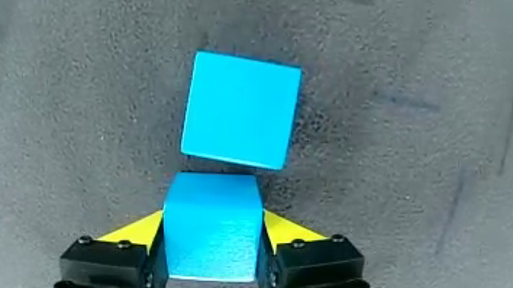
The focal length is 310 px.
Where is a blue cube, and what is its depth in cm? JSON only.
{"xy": [244, 99], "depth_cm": 8.4}
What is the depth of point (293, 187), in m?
0.113
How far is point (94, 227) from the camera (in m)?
0.119
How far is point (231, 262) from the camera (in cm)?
8.4
